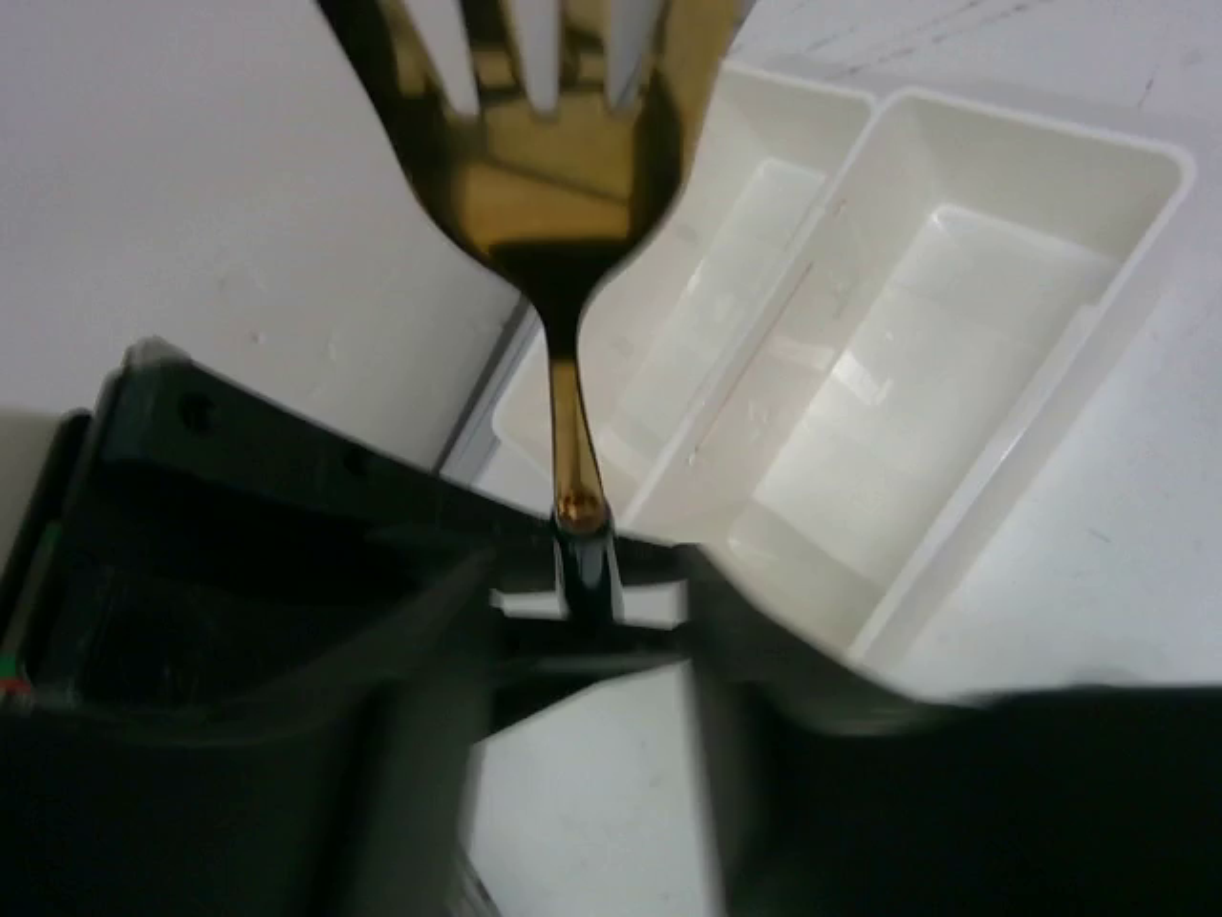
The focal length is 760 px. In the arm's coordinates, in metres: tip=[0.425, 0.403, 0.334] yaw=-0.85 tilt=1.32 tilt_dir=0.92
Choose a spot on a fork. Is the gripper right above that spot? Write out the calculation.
Fork: pixel (548, 195)
Going straight down, the gripper lands at: (978, 675)
Gap right in the picture: about 0.029 m (measured in the arm's xy plane; from this camera angle, the point appears left of the landing spot)
Gap up in the picture: about 0.045 m
Picture right, in the arm's axes = (cos(yaw), sin(yaw)) = (cos(-0.85), sin(-0.85)) = (0.660, -0.751)
Picture up, in the arm's axes = (-sin(yaw), cos(yaw)) = (0.751, 0.660)
Move = gap right * picture right + gap up * picture up = 0.029 * (0.660, -0.751) + 0.045 * (0.751, 0.660) = (0.053, 0.008) m
Goal = tip + move = (0.425, 0.403) + (0.053, 0.008) = (0.478, 0.411) m
Distance to move = sqrt(0.053^2 + 0.008^2) = 0.054 m
Lined up (within 0.02 m)? 0.054 >= 0.02, so no
